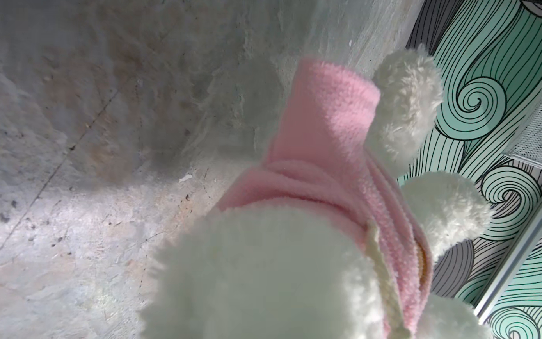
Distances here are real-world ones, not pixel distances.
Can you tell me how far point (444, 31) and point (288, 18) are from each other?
0.59 metres

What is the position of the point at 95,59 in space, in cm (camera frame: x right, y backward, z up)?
(-7.9, -13.4, 4.5)

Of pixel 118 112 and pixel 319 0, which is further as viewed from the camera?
pixel 319 0

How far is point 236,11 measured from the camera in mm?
188

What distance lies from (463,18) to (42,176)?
79.6 cm

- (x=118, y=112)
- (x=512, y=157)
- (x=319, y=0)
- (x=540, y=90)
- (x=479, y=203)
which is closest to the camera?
(x=118, y=112)

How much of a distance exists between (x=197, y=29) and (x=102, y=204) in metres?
0.11

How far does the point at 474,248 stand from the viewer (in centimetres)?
59.3

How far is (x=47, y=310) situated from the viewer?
15.4 centimetres

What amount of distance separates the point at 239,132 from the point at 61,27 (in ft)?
0.42

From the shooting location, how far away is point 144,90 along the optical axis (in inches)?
6.17

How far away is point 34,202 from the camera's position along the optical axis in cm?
13.3

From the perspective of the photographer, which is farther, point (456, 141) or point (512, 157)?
point (456, 141)

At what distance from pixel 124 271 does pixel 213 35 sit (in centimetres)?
15.9

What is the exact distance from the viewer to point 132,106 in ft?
0.51

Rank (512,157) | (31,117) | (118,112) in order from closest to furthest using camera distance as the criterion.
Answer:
(31,117)
(118,112)
(512,157)

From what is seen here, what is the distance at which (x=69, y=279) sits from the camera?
15.8 centimetres

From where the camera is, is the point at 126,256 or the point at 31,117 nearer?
the point at 31,117

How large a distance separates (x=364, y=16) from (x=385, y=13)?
9.0 cm

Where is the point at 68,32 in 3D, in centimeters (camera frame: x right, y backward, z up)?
(-8.2, -12.4, 5.2)

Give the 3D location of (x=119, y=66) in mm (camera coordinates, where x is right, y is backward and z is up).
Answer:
(-73, -143, 46)

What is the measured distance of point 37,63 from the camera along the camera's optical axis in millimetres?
119

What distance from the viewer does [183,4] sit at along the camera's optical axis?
0.520 ft
